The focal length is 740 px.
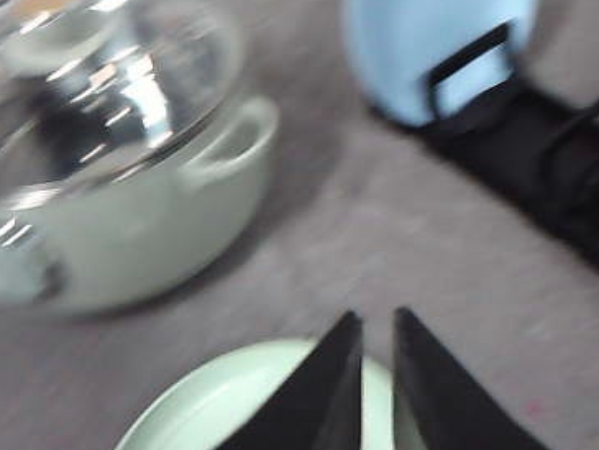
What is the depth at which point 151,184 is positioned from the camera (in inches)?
18.79

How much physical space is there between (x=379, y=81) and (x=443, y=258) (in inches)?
5.99

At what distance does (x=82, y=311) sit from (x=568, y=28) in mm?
518

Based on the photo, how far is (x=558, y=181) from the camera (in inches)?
22.04

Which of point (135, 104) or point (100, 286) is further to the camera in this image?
point (135, 104)

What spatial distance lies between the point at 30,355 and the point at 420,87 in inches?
14.17

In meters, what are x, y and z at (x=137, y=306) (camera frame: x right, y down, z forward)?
(-0.118, 0.059, 0.569)

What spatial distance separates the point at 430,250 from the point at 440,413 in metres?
0.48

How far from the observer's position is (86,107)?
62.3 cm

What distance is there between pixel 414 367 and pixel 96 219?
39.7 centimetres

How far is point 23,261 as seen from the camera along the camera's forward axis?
0.49 meters

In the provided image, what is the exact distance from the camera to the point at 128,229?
1.603 ft

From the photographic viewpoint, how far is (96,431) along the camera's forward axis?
1.676 feet

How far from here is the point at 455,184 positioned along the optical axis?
600mm

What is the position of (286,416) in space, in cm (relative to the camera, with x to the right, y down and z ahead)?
(-0.1, 2.3, 9.2)

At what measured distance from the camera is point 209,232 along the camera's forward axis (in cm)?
53.0

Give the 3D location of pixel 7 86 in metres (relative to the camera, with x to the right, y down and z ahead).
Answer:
(-0.225, -0.108, 0.595)

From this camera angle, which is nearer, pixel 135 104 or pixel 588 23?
pixel 135 104

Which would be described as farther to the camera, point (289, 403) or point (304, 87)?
point (304, 87)

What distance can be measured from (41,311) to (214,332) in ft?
0.39

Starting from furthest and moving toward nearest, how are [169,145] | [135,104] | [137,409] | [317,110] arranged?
1. [317,110]
2. [135,104]
3. [137,409]
4. [169,145]

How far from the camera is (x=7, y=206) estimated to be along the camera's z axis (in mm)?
468

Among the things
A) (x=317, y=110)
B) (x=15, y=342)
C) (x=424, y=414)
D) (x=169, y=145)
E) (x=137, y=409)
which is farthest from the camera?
(x=317, y=110)
